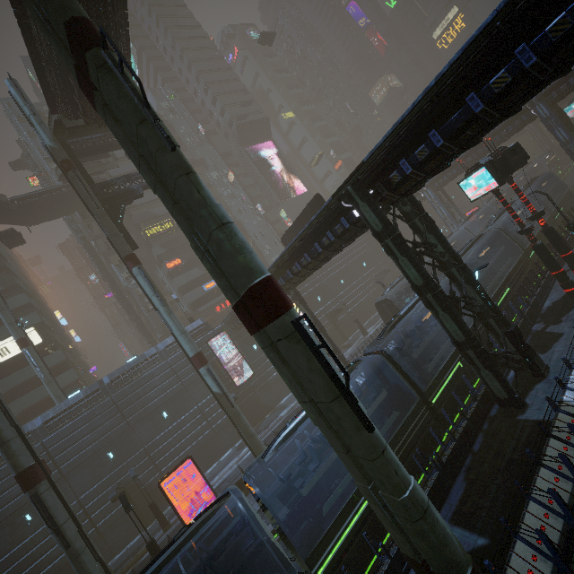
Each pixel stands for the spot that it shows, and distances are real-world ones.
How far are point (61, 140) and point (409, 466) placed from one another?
108ft

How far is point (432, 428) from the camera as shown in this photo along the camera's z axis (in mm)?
12484

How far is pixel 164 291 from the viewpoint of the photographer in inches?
1804

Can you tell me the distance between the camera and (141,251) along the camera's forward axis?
154ft

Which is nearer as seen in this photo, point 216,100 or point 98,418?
point 98,418

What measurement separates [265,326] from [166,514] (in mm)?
28902

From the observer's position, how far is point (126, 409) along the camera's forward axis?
28.7 meters

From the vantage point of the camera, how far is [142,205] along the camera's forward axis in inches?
1841

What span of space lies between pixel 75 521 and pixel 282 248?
4807 cm

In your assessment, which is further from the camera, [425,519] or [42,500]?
[42,500]

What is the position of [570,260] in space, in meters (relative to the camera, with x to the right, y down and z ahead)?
(17.18, -1.60, 17.38)

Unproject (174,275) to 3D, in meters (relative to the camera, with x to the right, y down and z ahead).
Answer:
(-17.66, -1.76, 45.03)

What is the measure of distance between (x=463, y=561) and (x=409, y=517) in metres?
1.71

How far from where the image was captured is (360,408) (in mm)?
7172

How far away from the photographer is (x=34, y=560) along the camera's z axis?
906 inches

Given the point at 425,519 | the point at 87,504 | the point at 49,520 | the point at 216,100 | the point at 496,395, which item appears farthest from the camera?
the point at 216,100

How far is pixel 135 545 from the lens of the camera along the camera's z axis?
24.4 metres

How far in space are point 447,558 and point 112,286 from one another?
1885 inches

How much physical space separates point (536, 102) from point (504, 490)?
38.3 meters

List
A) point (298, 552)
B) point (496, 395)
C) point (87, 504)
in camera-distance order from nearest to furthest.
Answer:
point (298, 552)
point (496, 395)
point (87, 504)

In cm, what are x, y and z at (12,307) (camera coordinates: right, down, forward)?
(-3547, 260, 3703)

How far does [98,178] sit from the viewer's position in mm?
40000
